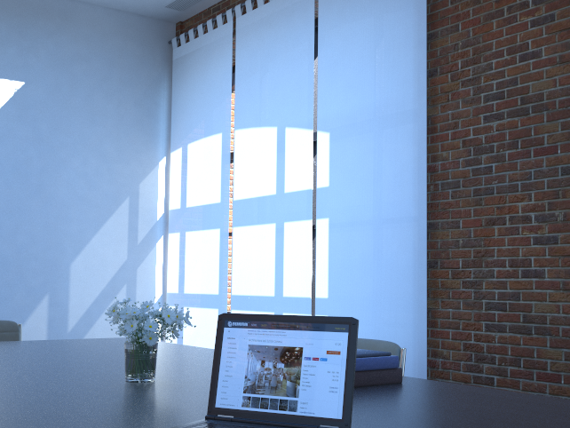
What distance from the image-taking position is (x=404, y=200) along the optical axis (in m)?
5.45

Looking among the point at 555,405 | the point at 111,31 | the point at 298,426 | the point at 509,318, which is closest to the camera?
the point at 298,426

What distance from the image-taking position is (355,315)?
5.80m

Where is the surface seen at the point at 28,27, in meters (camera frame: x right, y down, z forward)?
(-2.49, -1.81, 7.71)

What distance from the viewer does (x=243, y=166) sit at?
7.19m

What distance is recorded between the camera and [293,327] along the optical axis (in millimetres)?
1930

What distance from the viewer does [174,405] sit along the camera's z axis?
2307mm

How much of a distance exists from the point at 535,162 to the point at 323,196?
195 cm

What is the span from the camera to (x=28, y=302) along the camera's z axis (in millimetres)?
7529

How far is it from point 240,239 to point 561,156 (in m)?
3.36

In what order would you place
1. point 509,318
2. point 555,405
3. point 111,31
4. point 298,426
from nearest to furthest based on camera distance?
point 298,426 < point 555,405 < point 509,318 < point 111,31

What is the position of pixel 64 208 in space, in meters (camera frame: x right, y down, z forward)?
(-2.17, -0.06, 7.79)

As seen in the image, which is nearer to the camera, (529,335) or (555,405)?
(555,405)

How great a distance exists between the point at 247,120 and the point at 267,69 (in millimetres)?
513

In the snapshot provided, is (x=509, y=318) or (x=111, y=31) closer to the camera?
(x=509, y=318)

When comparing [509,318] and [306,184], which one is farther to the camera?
[306,184]

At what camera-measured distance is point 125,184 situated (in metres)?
8.18

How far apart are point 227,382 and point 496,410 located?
823 mm

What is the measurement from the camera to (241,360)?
1.97 meters

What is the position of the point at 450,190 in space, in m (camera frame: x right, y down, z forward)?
(1.10, -0.16, 5.21)

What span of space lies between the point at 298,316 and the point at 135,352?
1085 mm

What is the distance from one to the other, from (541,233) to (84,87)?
509 cm

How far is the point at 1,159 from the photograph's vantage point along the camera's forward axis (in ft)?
24.5
